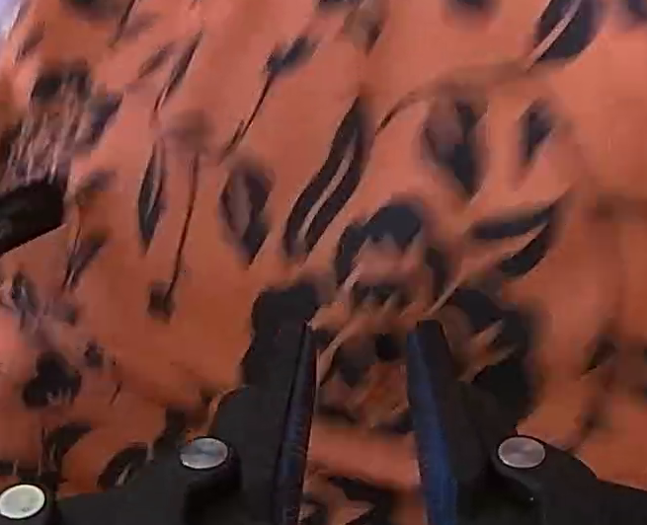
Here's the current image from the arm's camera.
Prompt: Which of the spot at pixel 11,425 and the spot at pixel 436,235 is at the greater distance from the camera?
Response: spot at pixel 11,425

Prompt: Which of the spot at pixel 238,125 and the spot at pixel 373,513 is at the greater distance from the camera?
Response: spot at pixel 238,125

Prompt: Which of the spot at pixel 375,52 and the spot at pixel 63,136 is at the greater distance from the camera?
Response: spot at pixel 63,136

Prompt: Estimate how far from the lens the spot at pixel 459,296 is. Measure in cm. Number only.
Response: 13.0

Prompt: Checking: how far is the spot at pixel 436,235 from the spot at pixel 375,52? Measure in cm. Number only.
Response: 6.0

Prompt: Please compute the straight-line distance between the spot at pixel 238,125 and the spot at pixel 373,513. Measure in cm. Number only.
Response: 11.7

